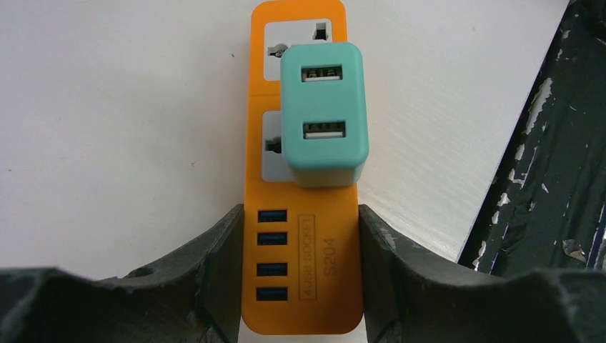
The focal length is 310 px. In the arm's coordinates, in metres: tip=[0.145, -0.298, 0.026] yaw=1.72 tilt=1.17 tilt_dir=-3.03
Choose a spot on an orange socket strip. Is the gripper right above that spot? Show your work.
Orange socket strip: pixel (321, 284)
Going straight down, the gripper lands at: (303, 211)
Error right in the image ≈ 0.005 m
Error up in the image ≈ -0.032 m
Image right, in the arm's axes = (cos(yaw), sin(yaw)) = (cos(1.72), sin(1.72)) = (-0.149, 0.989)
Image up, in the arm's axes = (-sin(yaw), cos(yaw)) = (-0.989, -0.149)
Move = error right * image right + error up * image up = 0.005 * (-0.149, 0.989) + (-0.032) * (-0.989, -0.149) = (0.031, 0.010) m
Goal = tip + move = (0.145, -0.298) + (0.031, 0.010) = (0.176, -0.288) m
Distance to move = sqrt(0.031^2 + 0.010^2) = 0.033 m
Lined up (within 0.02 m)? 0.033 >= 0.02, so no
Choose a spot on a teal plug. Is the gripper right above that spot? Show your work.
Teal plug: pixel (324, 126)
Going straight down, the gripper lands at: (303, 211)
Error right in the image ≈ 0.001 m
Error up in the image ≈ 0.014 m
Image right, in the arm's axes = (cos(yaw), sin(yaw)) = (cos(1.72), sin(1.72)) = (-0.149, 0.989)
Image up, in the arm's axes = (-sin(yaw), cos(yaw)) = (-0.989, -0.149)
Move = error right * image right + error up * image up = 0.001 * (-0.149, 0.989) + 0.014 * (-0.989, -0.149) = (-0.014, -0.001) m
Goal = tip + move = (0.145, -0.298) + (-0.014, -0.001) = (0.131, -0.299) m
Distance to move = sqrt((-0.014)^2 + (-0.001)^2) = 0.014 m
Lined up (within 0.02 m)? 0.014 < 0.02, so yes
